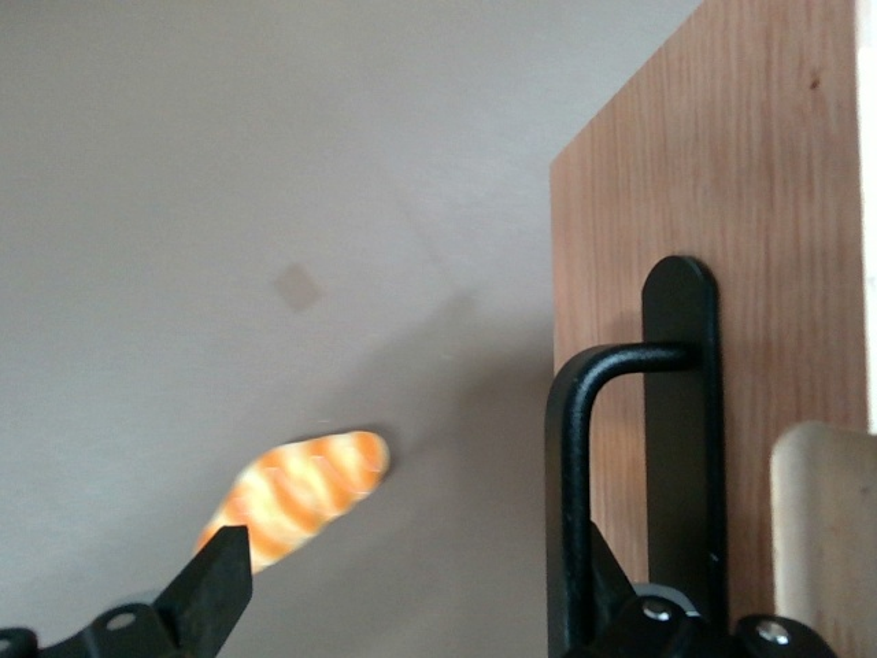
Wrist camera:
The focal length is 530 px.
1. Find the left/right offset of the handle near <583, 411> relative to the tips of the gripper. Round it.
right 2 in
